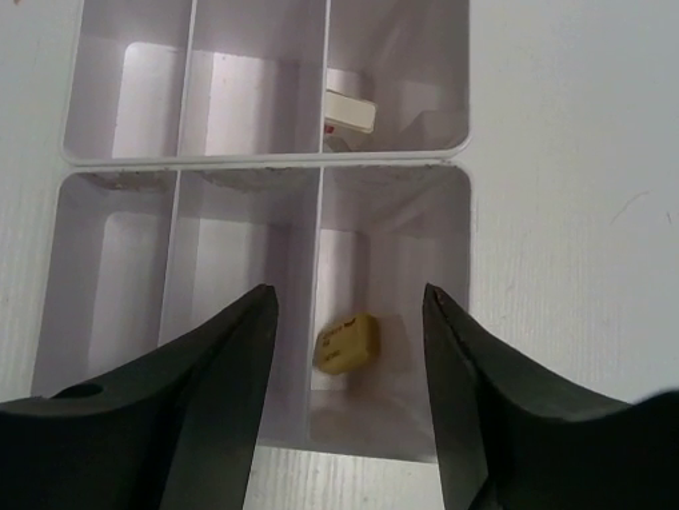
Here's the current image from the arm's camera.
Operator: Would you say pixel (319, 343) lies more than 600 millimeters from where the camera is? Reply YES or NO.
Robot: NO
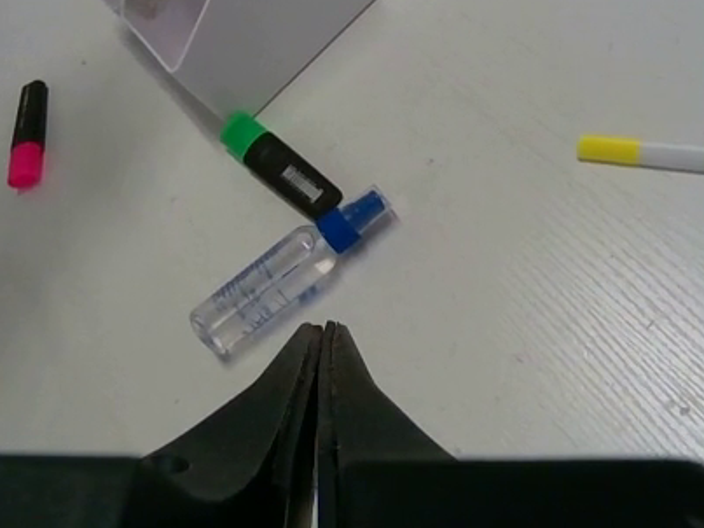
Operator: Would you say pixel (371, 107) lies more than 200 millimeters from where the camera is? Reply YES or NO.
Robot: YES
